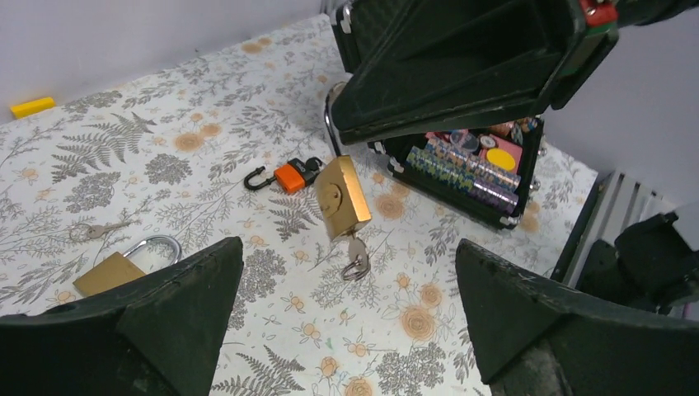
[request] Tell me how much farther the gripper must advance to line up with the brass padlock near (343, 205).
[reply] 15 mm
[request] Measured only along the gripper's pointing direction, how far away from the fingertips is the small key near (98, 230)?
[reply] 159 mm
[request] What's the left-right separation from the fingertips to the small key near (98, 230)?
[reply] left by 297 mm
